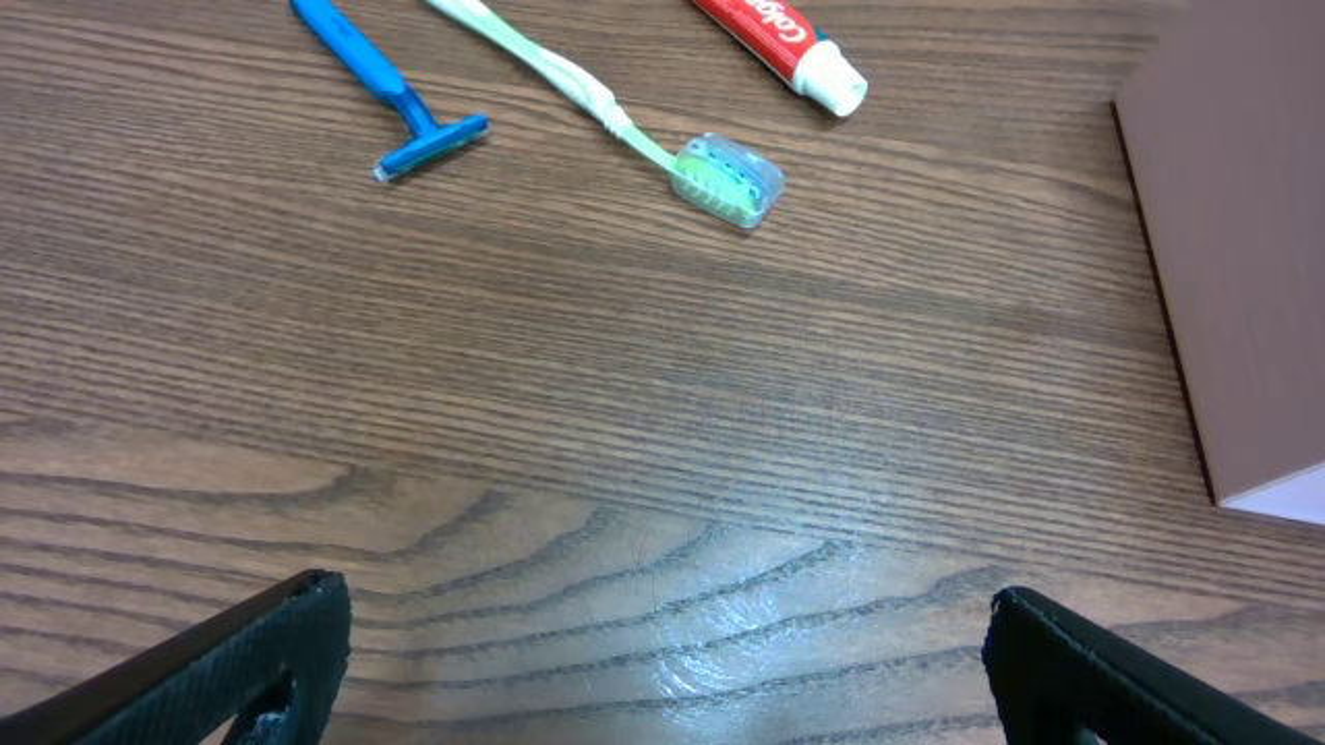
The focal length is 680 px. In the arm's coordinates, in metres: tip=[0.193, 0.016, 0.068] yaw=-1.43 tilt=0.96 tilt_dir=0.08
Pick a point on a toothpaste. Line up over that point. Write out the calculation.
Toothpaste: at (783, 38)
Going straight down, the gripper lands at: (628, 668)
Gap right in the picture ≈ 0.052 m
Gap up in the picture ≈ 0.225 m
Picture right, in the arm's axes = (cos(yaw), sin(yaw)) = (cos(-1.43), sin(-1.43)) = (0.140, -0.990)
Picture up, in the arm's axes = (-sin(yaw), cos(yaw)) = (0.990, 0.140)
Move = gap right * picture right + gap up * picture up = 0.052 * (0.140, -0.990) + 0.225 * (0.990, 0.140) = (0.230, -0.020) m
Goal = tip + move = (0.193, 0.016) + (0.230, -0.020) = (0.423, -0.004) m
Length of the move = sqrt(0.230^2 + (-0.020)^2) = 0.231 m
Lined up already (within 0.02 m)? 0.231 >= 0.02, so no
